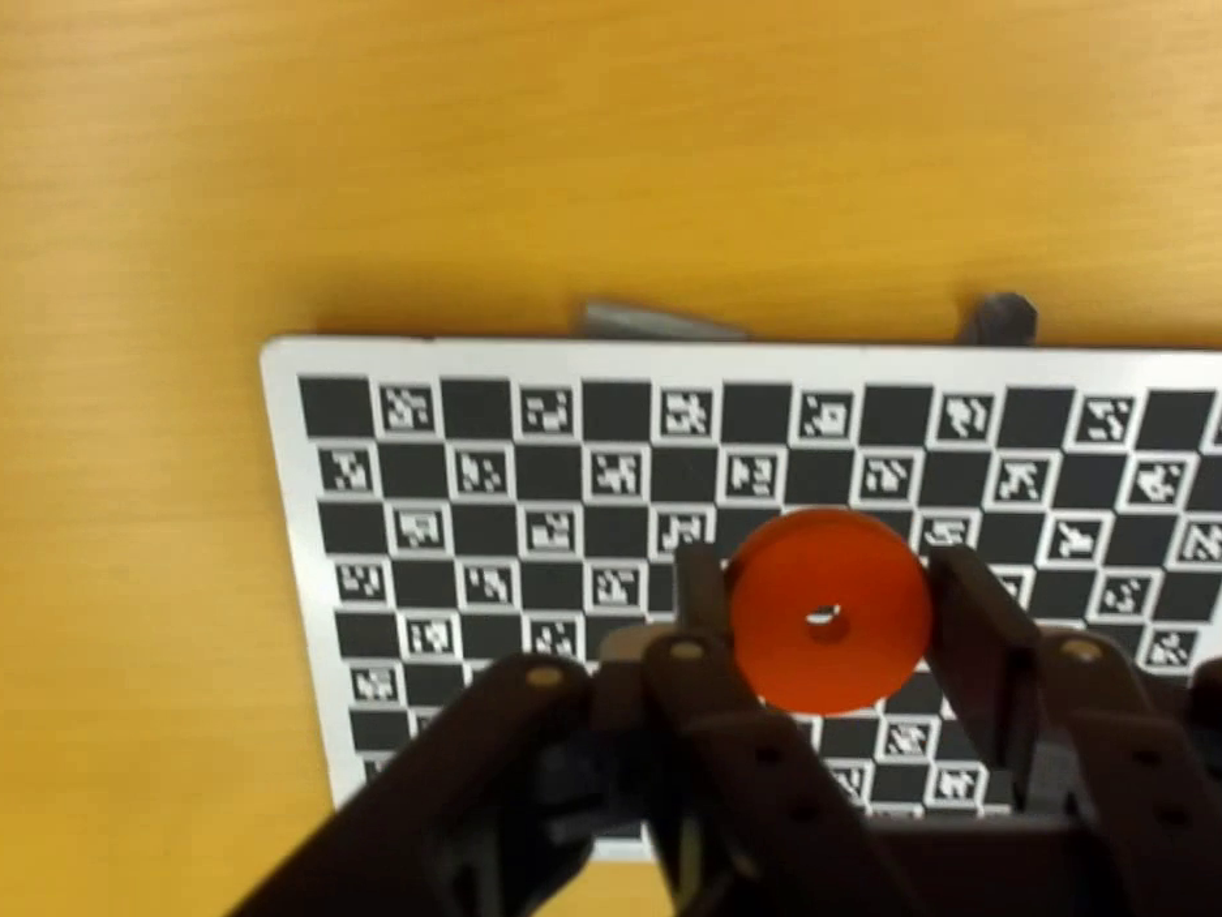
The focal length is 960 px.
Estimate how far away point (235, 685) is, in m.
0.33
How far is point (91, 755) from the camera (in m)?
0.34
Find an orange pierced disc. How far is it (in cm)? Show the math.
Position in the image: (834, 611)
Edges: (816, 509), (845, 709)
Apparent size = √((845 − 816)² + (709 − 509)²) = 202 px
Physical size ≈ 3.5 cm
Depth = focal length × physical size / apparent size = 960 × 3.5 / 202 = 16.6 cm
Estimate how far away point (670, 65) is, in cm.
25.7
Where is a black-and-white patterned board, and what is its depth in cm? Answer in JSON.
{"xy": [509, 467], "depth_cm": 28.2}
